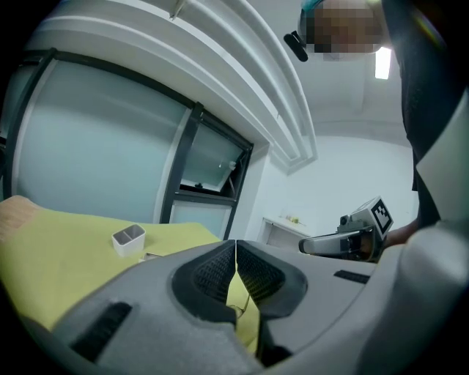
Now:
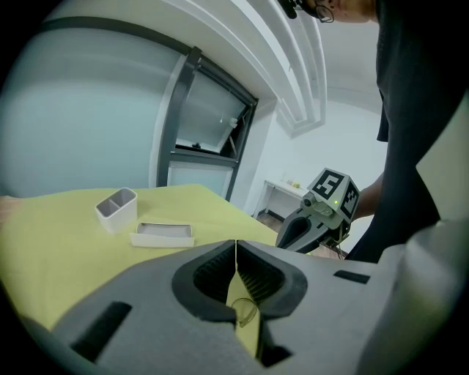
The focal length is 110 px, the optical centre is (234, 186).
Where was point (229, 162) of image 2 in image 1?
[228, 201]
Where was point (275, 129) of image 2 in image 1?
[269, 169]
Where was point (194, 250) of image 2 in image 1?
on the gripper
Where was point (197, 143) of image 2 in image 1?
[199, 184]
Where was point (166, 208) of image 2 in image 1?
[167, 243]
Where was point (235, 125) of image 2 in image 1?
[234, 168]
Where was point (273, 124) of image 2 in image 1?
[267, 166]
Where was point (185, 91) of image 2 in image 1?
[189, 141]
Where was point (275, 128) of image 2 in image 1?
[270, 169]
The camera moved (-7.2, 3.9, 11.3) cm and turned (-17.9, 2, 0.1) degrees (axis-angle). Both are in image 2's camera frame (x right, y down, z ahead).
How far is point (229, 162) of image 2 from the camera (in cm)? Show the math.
In image 1: (228, 201)
Lens distortion: small
With the camera's turn undone = (228, 201) rotated by (17.9, -2, -0.1) degrees = (224, 166)
Disparity in x = 224 - 229 = -5 px, too small to triangulate
Depth ≈ 131.1 cm
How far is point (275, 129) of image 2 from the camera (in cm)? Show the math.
In image 1: (269, 169)
Lens distortion: too large to triangulate
Depth ≈ 123.1 cm
